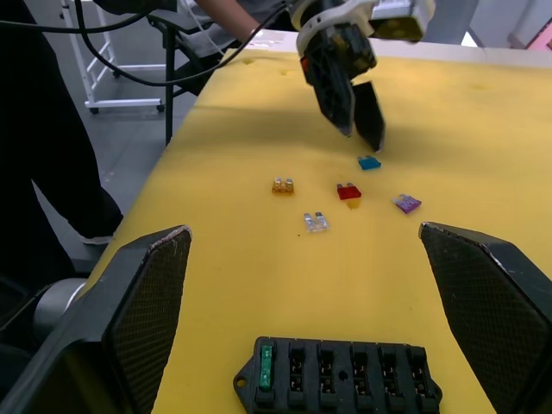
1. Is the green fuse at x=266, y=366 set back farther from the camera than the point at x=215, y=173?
No.
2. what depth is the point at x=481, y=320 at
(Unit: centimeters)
Looks like 7.5 centimeters.
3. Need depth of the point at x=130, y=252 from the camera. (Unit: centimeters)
Roughly 7.3 centimeters from the viewpoint.
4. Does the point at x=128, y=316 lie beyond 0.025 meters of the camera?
Yes.
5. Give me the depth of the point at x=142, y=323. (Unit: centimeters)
Around 6.7 centimeters.
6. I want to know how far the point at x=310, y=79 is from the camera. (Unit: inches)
I'd say 12.6 inches.
